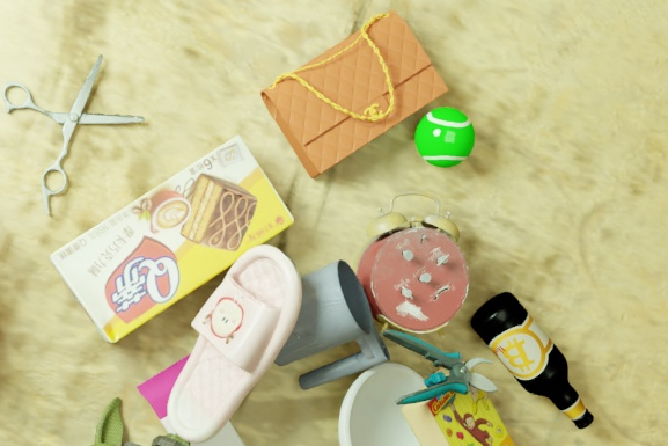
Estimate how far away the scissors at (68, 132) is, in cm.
108.7
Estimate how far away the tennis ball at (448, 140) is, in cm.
116.3
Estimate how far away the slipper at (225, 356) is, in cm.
106.6
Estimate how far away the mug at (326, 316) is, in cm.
111.5
